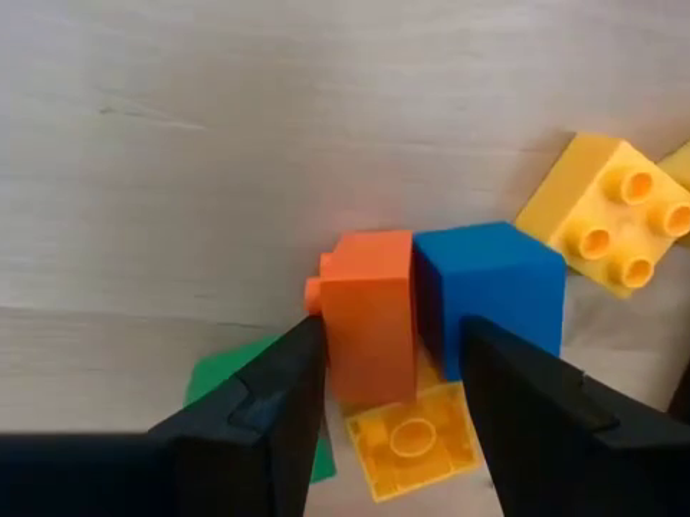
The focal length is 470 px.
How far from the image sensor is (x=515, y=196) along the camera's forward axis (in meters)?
0.130

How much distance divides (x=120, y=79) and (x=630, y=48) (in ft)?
0.419

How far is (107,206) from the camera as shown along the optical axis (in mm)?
117

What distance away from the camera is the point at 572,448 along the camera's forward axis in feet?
0.208

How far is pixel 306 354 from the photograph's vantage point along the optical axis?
8.1 centimetres

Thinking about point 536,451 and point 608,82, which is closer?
point 536,451

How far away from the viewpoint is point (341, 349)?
10.5 centimetres

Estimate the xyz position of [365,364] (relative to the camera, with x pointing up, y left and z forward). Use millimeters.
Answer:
(-24, -5, 106)

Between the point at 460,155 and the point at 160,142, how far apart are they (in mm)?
76

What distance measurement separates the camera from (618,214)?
0.375 ft

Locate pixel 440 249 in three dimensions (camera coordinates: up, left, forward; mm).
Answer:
(2, -24, 116)

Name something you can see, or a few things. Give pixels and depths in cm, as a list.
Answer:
- orange block (370, 316): 10.2 cm

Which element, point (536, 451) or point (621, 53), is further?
point (621, 53)

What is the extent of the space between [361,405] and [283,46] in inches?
3.49

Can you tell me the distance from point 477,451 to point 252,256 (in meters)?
0.082

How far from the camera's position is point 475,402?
0.104 meters

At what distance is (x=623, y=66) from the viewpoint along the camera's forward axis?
121 mm
